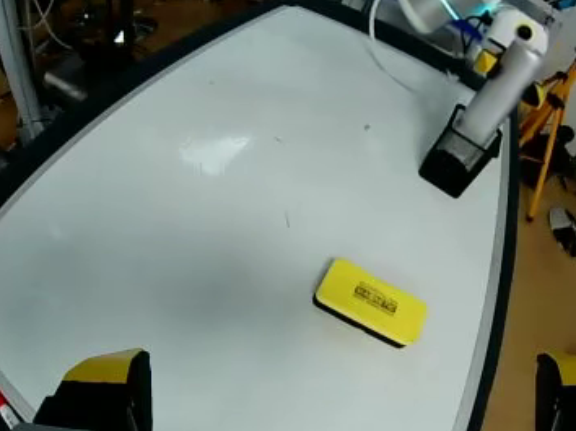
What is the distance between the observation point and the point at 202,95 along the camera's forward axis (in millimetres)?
482

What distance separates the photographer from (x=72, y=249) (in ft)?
1.052

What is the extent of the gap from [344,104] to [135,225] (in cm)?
36.0

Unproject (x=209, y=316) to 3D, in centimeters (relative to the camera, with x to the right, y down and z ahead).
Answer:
(-7.7, 9.5, 31.2)

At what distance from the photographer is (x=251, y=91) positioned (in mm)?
504

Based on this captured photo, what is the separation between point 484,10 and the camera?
419mm

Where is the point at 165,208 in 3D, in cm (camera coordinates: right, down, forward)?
(-13.9, -0.7, 36.9)

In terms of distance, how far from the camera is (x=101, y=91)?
0.458m

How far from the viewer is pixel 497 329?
1.120ft

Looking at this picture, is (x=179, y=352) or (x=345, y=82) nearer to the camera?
(x=179, y=352)

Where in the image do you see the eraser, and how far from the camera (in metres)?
[371, 304], 0.313 metres

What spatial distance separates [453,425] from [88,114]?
0.604m

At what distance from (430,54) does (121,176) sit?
0.718m

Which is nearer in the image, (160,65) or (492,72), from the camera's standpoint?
(492,72)

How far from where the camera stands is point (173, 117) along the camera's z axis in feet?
1.467

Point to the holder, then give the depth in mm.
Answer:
[461, 156], 410 mm

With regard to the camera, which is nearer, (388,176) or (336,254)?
(336,254)

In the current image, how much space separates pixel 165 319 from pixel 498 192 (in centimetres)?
50.6

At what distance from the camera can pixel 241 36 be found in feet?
1.960
